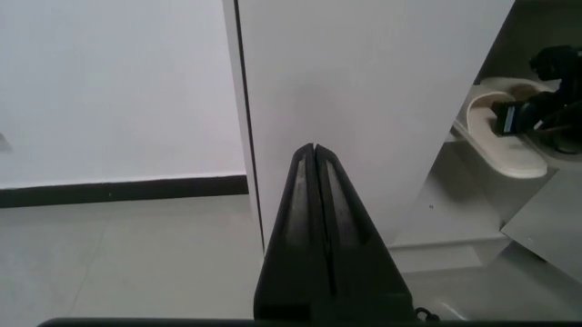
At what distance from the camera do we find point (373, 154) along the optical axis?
0.35m

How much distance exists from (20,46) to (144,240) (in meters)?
0.42

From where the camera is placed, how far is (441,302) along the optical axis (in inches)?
23.67

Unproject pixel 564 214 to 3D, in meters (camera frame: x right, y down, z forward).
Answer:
(0.418, 0.075, 0.452)

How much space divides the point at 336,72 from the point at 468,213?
464 mm

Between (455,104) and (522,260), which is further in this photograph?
(522,260)

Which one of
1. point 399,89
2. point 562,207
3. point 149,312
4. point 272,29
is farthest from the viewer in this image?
point 149,312

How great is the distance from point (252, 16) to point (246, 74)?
50 mm

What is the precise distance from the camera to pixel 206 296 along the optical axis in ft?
1.95

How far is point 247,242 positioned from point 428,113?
1.580 ft

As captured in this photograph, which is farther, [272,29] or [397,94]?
[397,94]

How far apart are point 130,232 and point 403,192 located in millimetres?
599

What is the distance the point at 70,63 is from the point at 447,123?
60.0 cm

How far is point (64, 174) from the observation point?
2.205 feet

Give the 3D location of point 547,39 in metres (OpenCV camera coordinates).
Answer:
(0.403, -0.198, 0.466)

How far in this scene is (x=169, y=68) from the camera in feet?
1.73

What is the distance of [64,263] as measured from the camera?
637 millimetres

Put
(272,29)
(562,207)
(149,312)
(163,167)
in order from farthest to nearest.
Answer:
(163,167) > (149,312) > (562,207) > (272,29)

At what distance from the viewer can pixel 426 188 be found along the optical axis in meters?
0.61

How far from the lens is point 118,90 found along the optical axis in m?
0.55

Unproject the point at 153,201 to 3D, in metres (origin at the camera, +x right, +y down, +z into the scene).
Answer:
(-0.338, 0.087, 0.726)

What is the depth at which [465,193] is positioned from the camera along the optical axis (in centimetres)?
60.1

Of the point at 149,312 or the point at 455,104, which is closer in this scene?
the point at 455,104
